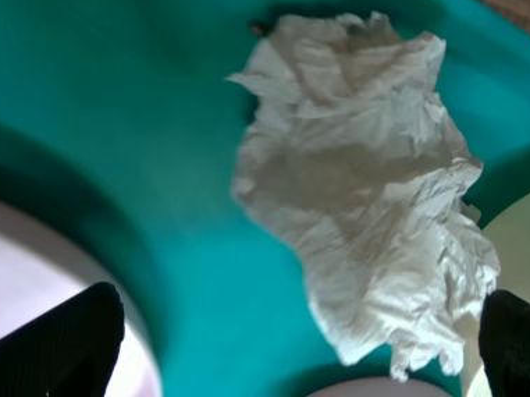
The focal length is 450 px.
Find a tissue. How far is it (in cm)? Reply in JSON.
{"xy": [359, 169], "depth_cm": 11.1}
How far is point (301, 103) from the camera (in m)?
0.106
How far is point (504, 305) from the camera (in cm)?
8.6
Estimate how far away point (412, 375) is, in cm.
20.7
